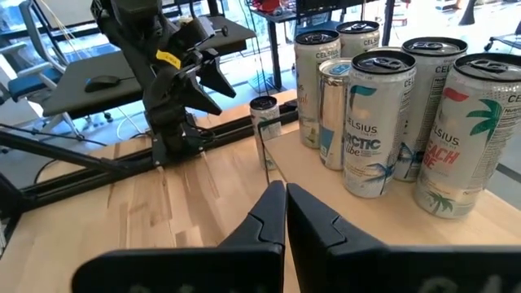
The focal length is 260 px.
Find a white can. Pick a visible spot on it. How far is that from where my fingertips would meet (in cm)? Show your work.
Where the fingertips would meet: pixel (291, 191), depth ≈ 10.9 cm
White can: pixel (334, 69), depth ≈ 29.0 cm
Forward = object depth - fingertip depth = 29.0 - 10.9 = 18.1 cm
Right of the fingertips ≈ 6.5 cm
Down from the fingertips ≈ -10.3 cm
Distance = √(forward² + right² + down²) = √(18.1² + 6.5² + (-10.3)²) = 21.8 cm
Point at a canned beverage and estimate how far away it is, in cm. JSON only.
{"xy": [317, 43], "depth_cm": 30.4}
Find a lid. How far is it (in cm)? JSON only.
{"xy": [487, 66], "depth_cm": 20.3}
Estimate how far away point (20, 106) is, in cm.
259.6
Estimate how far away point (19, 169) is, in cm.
218.3
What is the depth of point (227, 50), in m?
0.99
